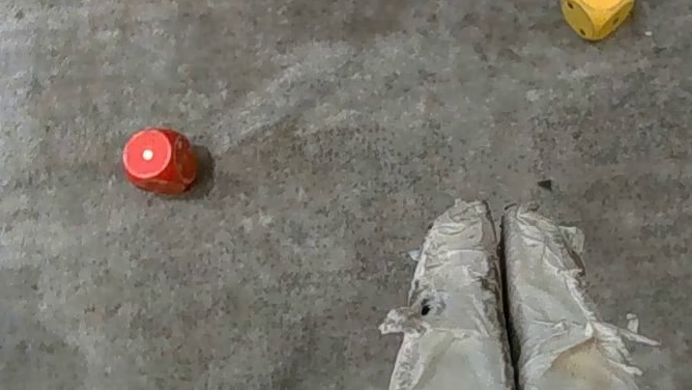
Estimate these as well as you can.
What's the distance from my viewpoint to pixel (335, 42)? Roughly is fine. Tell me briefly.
In this image, the depth of pixel (335, 42) is roughly 70cm.
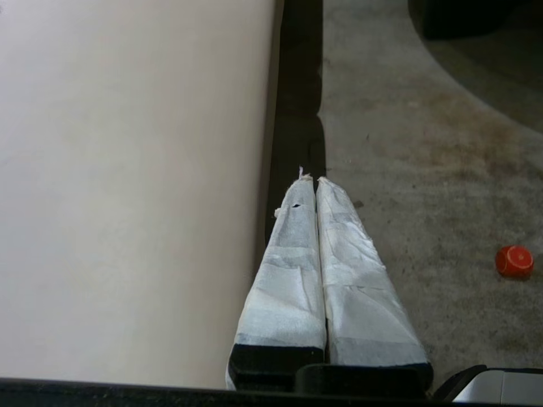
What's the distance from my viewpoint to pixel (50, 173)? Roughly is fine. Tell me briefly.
In this image, the depth of pixel (50, 173) is roughly 34cm.
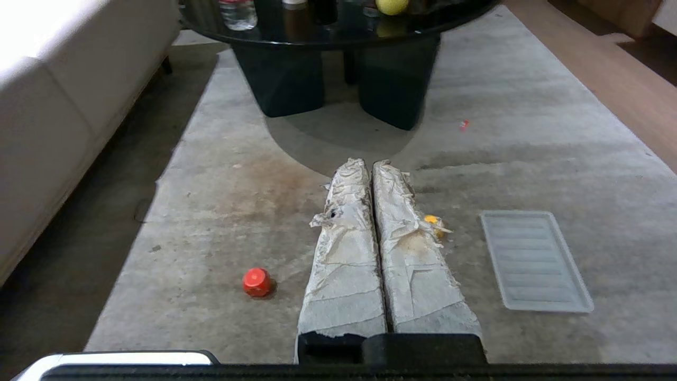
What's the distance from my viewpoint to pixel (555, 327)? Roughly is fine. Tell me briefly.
In this image, the depth of pixel (555, 327) is roughly 71cm.
